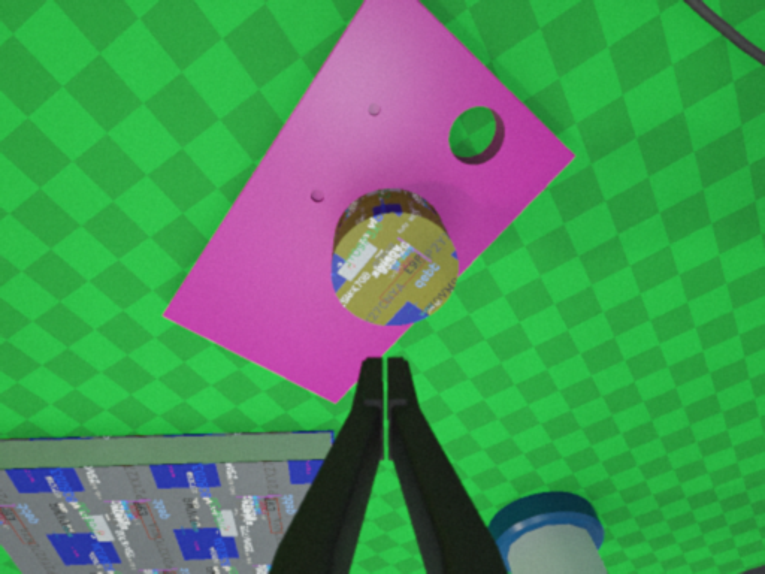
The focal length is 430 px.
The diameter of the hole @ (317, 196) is 6 mm.
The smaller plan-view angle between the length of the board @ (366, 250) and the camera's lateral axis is 52 deg.
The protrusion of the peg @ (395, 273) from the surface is 31 mm.
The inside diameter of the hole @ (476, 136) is 24 mm.
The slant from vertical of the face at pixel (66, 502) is 90 deg.
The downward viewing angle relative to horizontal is 59 deg.
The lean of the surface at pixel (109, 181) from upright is 90 deg.
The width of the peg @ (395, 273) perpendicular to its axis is 54 mm.
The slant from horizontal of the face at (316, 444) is 90 deg.
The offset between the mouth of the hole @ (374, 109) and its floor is 3 mm.
